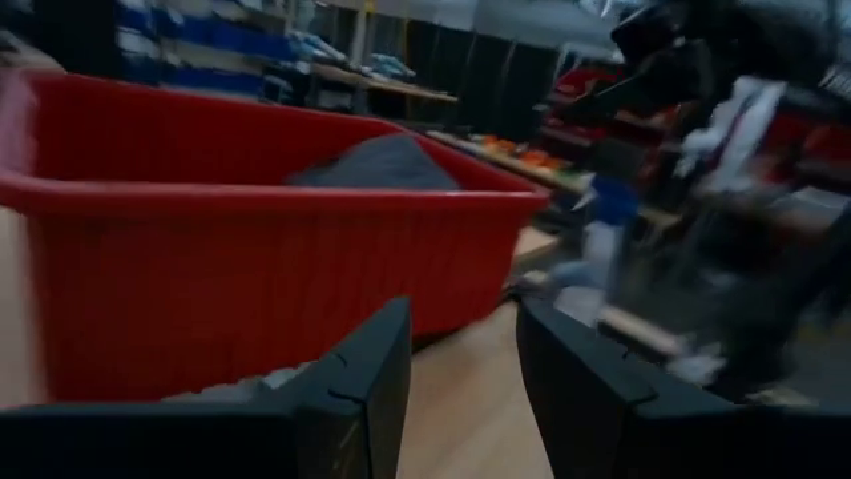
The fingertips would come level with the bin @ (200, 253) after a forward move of 211 mm.
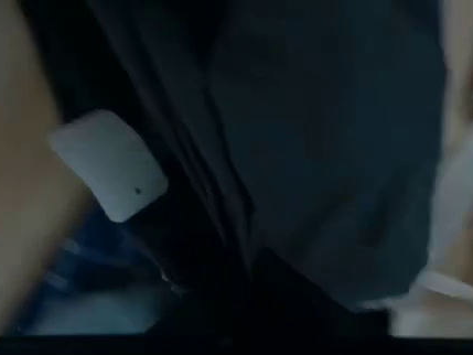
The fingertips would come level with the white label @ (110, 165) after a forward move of 76 mm.
